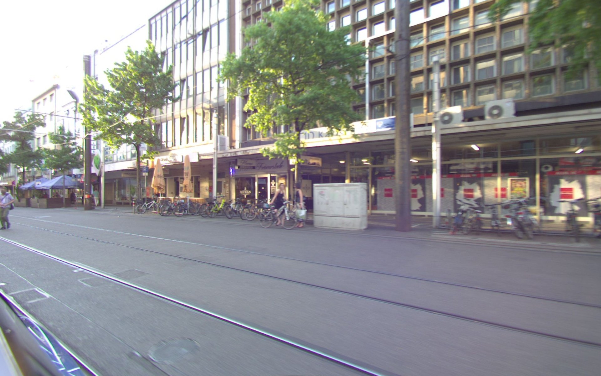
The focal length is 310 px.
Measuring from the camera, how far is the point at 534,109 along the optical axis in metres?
11.7

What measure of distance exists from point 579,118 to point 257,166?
15.8 metres

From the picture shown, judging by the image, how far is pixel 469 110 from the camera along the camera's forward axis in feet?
42.2

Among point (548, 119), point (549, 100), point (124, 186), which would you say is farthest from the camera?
point (124, 186)

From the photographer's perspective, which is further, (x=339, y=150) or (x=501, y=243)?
(x=339, y=150)

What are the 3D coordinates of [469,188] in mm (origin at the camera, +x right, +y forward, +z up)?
(7558, 13577, -72)

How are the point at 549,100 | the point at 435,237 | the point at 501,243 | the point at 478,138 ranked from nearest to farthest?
the point at 501,243 → the point at 435,237 → the point at 549,100 → the point at 478,138

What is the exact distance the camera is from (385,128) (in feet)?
45.3

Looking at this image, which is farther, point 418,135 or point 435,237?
point 418,135

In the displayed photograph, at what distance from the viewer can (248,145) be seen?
20.7 metres

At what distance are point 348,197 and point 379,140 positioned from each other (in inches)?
134

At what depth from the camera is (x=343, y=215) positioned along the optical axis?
11281mm

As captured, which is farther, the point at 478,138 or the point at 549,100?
the point at 478,138

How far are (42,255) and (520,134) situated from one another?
16145mm

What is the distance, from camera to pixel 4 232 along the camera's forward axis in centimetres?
1272

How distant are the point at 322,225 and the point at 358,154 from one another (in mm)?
6434

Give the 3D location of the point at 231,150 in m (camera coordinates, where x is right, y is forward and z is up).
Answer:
(-4.51, 22.02, 2.51)

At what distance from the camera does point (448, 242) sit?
27.7 ft

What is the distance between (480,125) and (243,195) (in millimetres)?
14780

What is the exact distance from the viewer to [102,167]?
2915 cm

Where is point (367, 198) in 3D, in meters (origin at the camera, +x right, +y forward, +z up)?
(2.58, 11.28, -0.40)

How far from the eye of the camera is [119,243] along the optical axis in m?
9.54

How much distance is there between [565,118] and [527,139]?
2706mm
